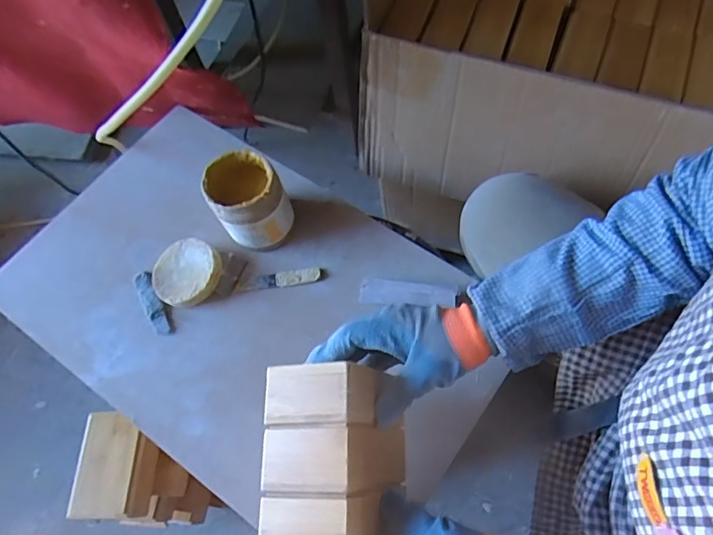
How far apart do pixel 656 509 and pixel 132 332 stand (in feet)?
1.847

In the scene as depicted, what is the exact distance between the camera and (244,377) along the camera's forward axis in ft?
1.881

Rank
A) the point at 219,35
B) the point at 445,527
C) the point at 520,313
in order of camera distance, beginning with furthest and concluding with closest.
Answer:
the point at 219,35 > the point at 520,313 > the point at 445,527

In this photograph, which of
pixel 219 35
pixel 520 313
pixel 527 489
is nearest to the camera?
pixel 520 313

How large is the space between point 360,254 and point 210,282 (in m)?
0.183

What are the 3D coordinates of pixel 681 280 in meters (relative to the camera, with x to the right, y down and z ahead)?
(0.257, 0.011, 0.366)

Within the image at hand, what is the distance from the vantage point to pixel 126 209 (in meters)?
0.719

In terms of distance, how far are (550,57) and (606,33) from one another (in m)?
0.072

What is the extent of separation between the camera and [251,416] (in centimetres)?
55.9

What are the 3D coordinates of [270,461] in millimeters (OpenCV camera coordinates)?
(-65, 152, 390)

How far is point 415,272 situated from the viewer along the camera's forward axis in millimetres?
599

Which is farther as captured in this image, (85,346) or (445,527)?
(85,346)

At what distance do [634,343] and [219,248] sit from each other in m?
0.491

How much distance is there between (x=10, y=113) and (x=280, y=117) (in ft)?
1.498

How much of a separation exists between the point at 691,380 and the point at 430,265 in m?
0.377

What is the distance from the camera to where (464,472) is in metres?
0.846

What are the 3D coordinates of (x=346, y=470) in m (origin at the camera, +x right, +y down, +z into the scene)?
(-0.005, 0.152, 0.364)

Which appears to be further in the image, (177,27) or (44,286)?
(177,27)

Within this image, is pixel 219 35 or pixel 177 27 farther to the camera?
pixel 219 35

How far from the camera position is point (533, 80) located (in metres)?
0.553

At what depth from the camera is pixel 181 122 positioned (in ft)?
2.557

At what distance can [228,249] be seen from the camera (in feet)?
2.129

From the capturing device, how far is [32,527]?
0.924 meters
